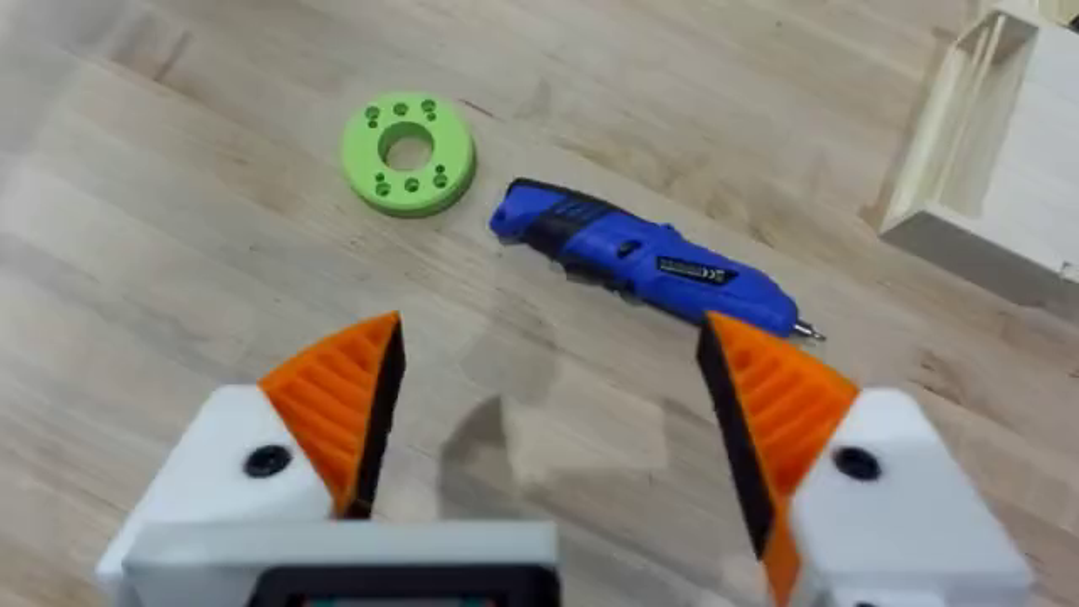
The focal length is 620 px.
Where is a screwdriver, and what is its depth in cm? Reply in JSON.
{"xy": [641, 268], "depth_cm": 38.5}
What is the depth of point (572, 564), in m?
0.375
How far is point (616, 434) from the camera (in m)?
0.397
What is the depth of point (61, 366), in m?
0.390
